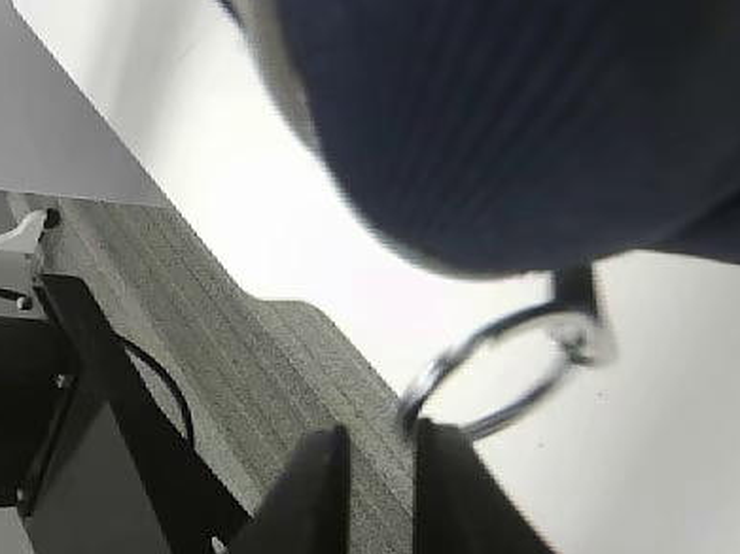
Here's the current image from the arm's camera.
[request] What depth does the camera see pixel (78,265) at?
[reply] 2.547 meters.
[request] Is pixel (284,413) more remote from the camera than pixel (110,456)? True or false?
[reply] True.
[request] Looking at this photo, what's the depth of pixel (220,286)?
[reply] 1.941 meters.
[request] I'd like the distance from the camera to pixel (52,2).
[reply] 0.627 meters.
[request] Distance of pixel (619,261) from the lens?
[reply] 0.253 meters.
